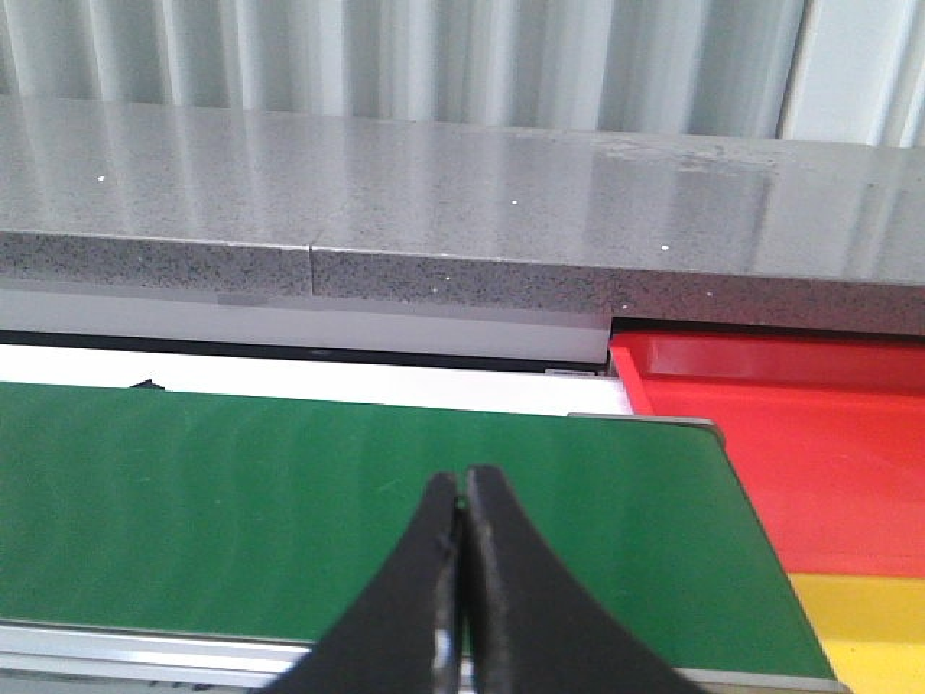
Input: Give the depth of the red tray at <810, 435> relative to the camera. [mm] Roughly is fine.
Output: 488
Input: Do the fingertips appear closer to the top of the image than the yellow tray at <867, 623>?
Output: yes
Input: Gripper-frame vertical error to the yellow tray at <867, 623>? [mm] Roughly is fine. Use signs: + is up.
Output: -169
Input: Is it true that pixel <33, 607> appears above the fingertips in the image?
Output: no
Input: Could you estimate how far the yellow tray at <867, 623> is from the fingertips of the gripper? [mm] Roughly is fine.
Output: 297
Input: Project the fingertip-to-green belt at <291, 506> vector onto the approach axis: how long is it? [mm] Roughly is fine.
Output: 150
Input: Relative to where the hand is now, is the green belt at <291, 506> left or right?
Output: left
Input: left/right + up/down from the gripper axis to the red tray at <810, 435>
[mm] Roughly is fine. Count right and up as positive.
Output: 234, -168
